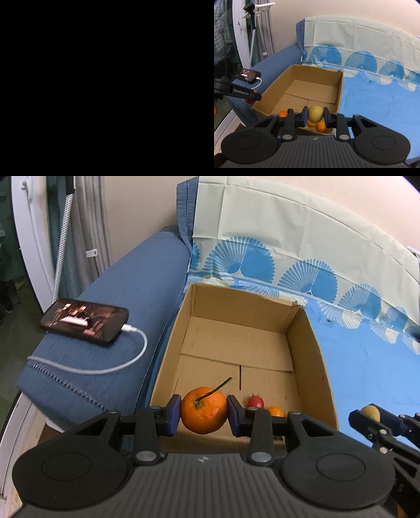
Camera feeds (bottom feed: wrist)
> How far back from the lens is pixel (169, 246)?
0.549 meters.
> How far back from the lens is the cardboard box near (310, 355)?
0.368 meters.
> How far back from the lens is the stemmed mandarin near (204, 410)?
0.126 meters.
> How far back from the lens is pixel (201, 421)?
0.123 meters.
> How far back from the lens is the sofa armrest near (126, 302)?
0.330 meters.
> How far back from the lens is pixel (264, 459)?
0.058 meters.
